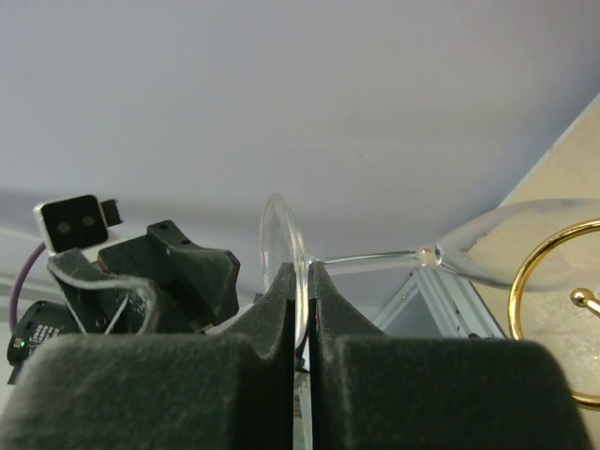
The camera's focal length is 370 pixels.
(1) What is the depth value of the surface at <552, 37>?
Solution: 46.0 centimeters
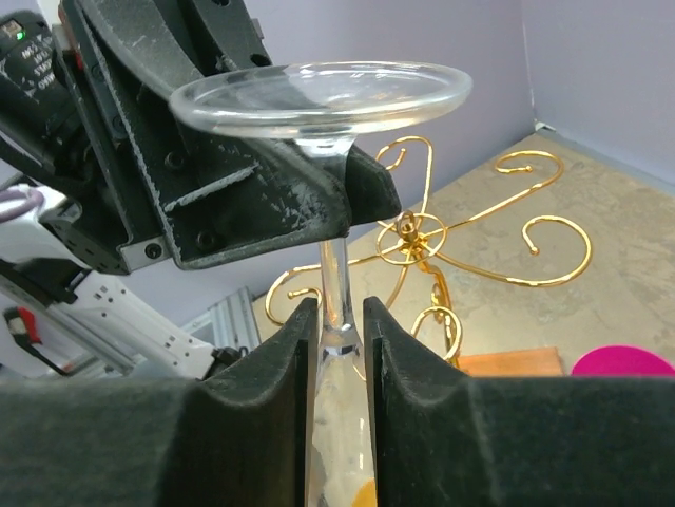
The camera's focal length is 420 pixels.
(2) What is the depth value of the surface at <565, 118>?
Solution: 82.0 centimeters
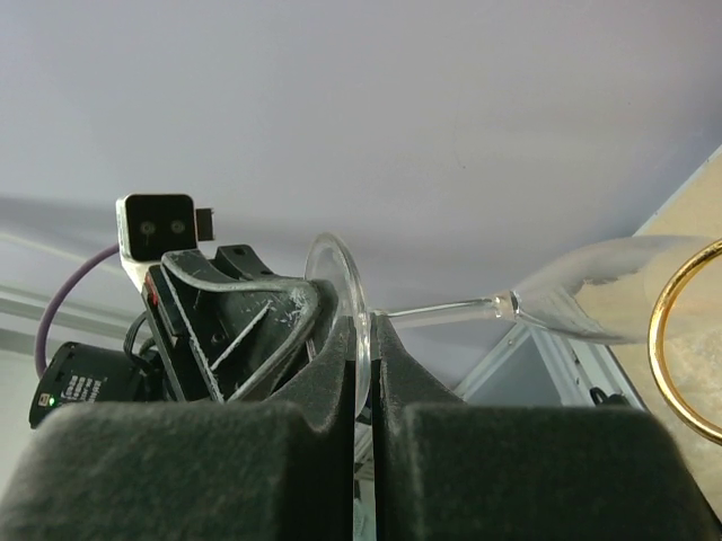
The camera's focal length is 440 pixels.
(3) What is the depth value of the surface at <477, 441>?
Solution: 3.3 centimeters
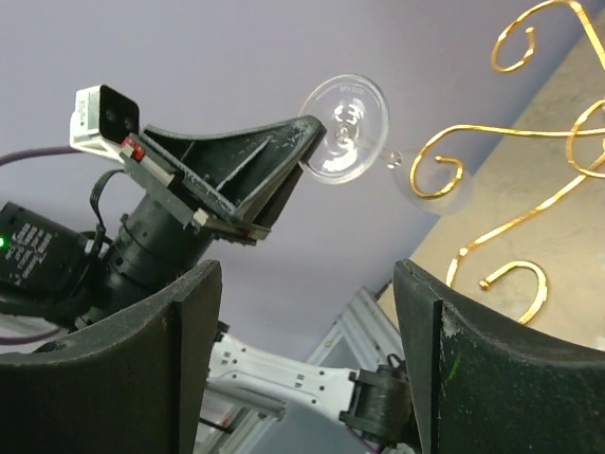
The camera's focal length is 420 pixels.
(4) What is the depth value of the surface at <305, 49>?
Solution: 63.0 centimeters
